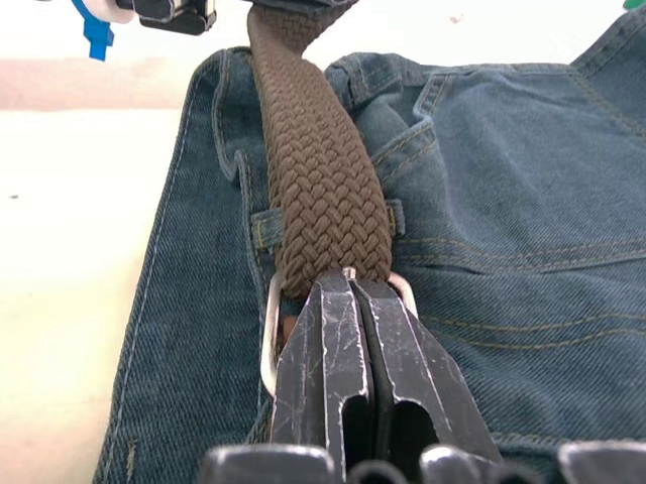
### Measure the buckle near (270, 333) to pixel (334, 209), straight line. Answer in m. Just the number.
0.035

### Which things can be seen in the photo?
There is a brown braided belt, a metal buckle, blue denim clothing, dark gripper jaws and part of a black device with a blue piece.

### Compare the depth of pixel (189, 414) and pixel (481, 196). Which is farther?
pixel (481, 196)

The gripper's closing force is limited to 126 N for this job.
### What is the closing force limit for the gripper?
The closing force limit is 126 N.

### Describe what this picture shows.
A dark, scratched gripper is at the metal buckle end of a brown woven strap that lies over blue denim on a pale surface.

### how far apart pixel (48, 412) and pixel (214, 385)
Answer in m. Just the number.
0.042

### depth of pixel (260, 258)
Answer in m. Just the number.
0.114

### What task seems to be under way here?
Handling a belt on jeans

